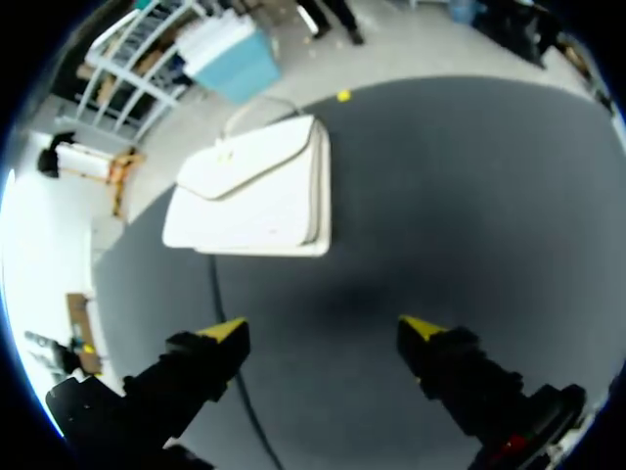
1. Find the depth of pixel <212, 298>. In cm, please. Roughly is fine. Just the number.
25
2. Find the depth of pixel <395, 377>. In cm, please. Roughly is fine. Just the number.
17
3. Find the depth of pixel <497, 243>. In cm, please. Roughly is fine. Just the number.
15
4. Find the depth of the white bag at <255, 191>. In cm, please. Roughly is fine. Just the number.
17
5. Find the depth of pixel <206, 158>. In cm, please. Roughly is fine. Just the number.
20
